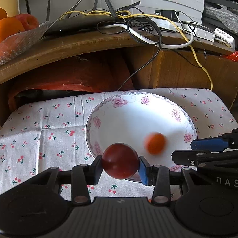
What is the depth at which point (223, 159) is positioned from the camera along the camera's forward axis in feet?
0.270

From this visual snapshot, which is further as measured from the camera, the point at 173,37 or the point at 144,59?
the point at 144,59

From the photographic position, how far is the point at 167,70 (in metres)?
0.295

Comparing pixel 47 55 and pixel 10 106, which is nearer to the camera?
pixel 47 55

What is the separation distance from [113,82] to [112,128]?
0.580 ft

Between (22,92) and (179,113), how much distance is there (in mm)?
352

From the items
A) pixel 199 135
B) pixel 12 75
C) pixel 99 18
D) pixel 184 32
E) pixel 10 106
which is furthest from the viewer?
pixel 184 32

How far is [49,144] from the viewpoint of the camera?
220 mm

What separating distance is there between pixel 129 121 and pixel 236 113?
0.684m

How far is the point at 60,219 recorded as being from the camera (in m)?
0.041

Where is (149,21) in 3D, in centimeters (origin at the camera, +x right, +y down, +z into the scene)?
(7.2, -24.0, 26.4)

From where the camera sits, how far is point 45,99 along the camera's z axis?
0.304m

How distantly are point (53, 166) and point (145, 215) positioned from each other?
0.622ft

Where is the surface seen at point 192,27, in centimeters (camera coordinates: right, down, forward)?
(24.7, -31.3, 33.4)

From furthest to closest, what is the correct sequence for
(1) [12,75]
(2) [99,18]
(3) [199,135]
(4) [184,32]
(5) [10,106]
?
(4) [184,32]
(2) [99,18]
(5) [10,106]
(3) [199,135]
(1) [12,75]

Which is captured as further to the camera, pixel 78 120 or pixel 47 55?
pixel 78 120

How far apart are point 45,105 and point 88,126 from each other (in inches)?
5.95

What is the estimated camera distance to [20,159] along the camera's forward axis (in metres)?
0.191

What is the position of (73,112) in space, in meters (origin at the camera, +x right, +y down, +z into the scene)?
(-0.096, -0.014, 0.274)

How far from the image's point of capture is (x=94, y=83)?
30.9 centimetres

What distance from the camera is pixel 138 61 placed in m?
0.393

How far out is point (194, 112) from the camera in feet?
0.918

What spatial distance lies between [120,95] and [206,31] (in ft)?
1.330
